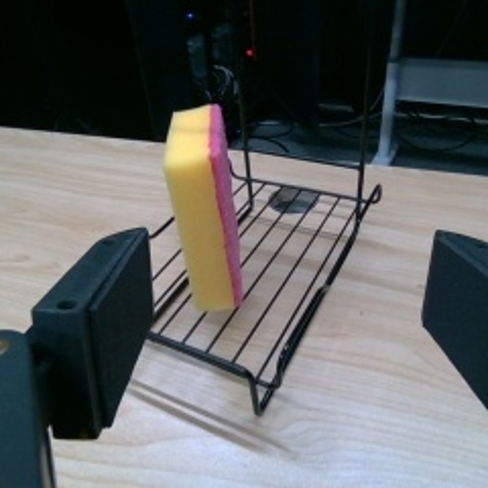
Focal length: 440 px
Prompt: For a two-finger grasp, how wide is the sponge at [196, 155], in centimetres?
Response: 3.2 centimetres.

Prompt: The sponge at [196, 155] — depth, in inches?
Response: 8.7 inches.

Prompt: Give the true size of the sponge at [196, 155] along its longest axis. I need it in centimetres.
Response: 12.2 centimetres.

